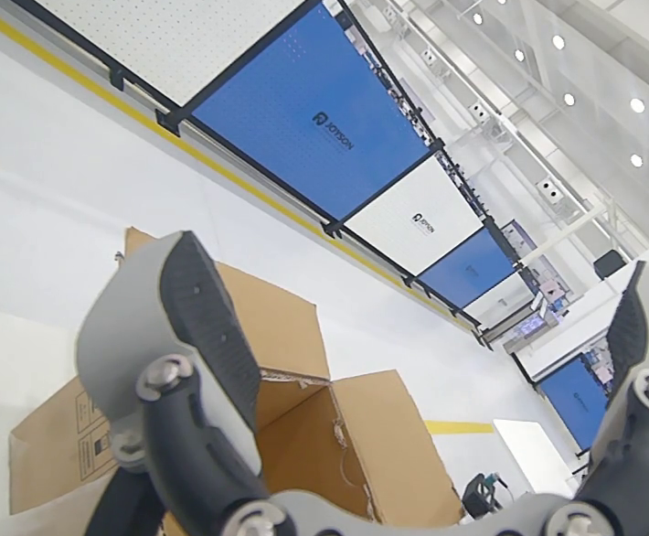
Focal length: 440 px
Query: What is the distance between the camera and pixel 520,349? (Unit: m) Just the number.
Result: 7.2
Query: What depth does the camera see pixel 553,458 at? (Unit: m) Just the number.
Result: 2.0
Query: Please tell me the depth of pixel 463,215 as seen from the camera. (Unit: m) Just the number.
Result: 4.0
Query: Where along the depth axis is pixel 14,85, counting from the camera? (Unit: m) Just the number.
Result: 1.7
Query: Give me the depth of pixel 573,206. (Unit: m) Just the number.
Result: 8.2
